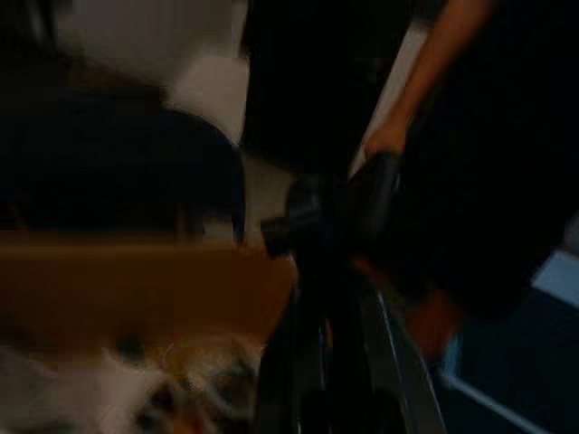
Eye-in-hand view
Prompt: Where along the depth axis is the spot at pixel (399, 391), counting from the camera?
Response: 0.066 m

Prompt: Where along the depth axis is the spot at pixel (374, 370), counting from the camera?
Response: 0.070 m

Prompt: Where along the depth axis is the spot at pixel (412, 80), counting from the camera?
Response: 0.814 m

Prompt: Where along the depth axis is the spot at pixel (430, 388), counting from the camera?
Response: 0.068 m

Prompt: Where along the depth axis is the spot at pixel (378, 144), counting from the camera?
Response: 0.809 m

